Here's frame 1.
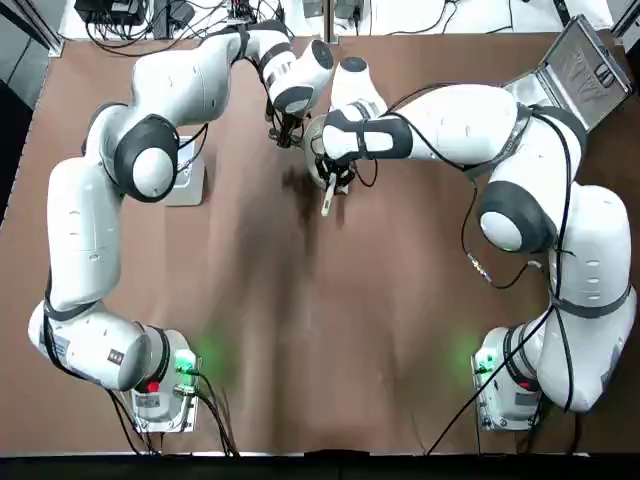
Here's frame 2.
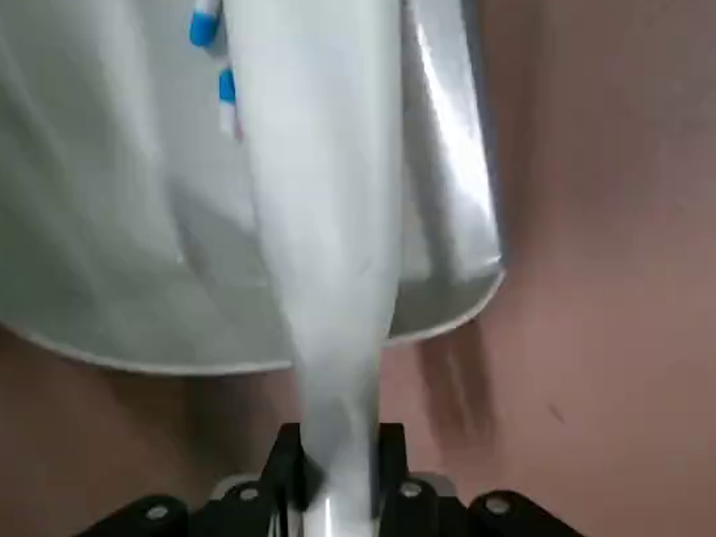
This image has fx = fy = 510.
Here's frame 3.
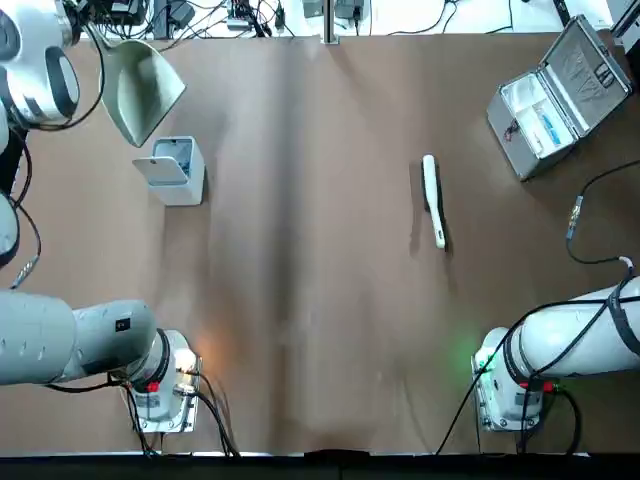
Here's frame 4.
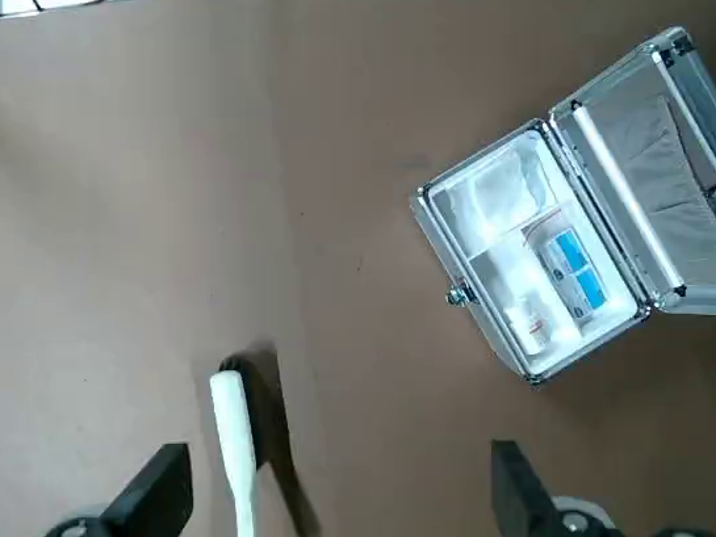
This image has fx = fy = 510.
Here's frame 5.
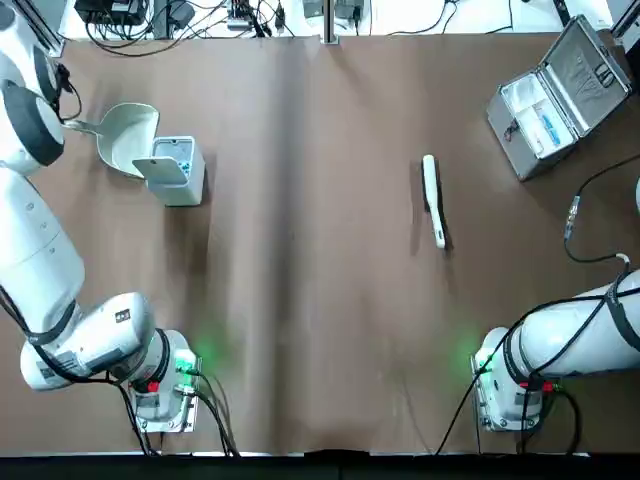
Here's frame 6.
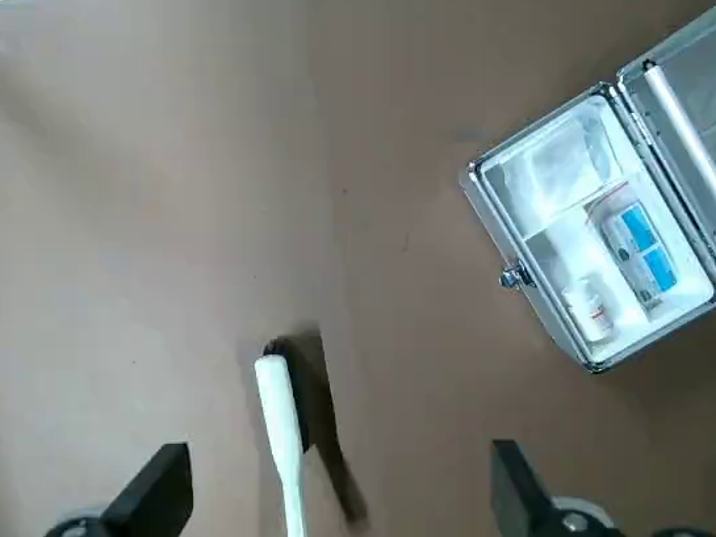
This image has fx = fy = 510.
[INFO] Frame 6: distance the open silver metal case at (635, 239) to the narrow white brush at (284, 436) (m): 0.443
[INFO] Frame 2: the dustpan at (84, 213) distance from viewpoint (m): 0.200
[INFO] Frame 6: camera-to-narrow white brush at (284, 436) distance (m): 0.597
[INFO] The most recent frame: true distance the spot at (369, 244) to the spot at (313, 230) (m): 0.072
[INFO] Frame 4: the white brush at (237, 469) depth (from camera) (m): 0.604
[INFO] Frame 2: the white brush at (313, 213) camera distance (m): 0.114
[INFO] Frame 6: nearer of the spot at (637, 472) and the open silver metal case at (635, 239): open silver metal case at (635, 239)
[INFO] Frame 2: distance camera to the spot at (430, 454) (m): 0.235
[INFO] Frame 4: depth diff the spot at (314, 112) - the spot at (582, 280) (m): 0.087
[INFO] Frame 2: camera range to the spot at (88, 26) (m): 0.177
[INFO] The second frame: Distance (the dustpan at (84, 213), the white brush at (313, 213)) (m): 0.129
